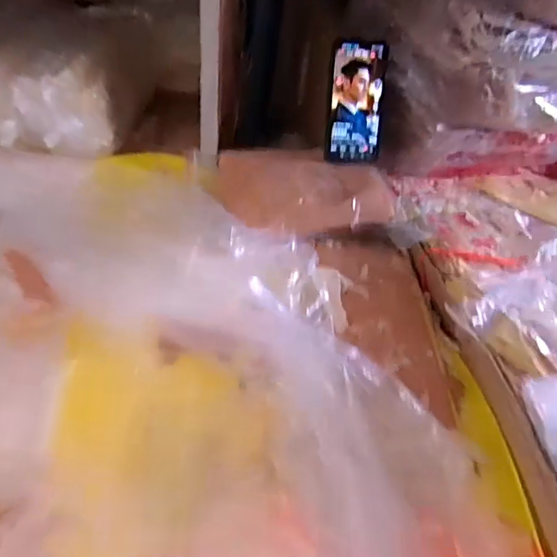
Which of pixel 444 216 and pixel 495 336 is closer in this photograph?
pixel 495 336

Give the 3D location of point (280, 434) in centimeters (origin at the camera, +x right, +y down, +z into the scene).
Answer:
(0.1, 13.8, 44.8)

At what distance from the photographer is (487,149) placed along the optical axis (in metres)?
0.687

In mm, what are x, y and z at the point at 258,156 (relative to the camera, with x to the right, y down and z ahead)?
(-29, -175, 728)

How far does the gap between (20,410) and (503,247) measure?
557mm

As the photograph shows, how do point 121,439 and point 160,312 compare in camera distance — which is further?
point 160,312

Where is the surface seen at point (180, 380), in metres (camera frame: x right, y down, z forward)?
(-0.091, 0.095, 0.473)

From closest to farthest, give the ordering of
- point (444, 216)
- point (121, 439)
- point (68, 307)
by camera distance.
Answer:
point (121, 439)
point (68, 307)
point (444, 216)

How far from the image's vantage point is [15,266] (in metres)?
0.548

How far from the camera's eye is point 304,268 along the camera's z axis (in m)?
0.580

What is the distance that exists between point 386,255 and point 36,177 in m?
0.450

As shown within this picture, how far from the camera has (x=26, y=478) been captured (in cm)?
41.1

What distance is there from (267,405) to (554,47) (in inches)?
19.79

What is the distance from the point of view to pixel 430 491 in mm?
412

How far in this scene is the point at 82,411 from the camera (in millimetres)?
444

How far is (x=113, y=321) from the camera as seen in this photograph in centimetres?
49.3

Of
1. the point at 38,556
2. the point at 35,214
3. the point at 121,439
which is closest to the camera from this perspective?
the point at 38,556

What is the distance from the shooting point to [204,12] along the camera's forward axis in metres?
0.587

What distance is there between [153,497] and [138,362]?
0.408 feet

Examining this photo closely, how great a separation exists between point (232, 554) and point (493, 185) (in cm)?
58.3

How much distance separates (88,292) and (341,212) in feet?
1.017

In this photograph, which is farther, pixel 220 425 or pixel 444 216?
pixel 444 216

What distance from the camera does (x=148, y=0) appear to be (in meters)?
0.863
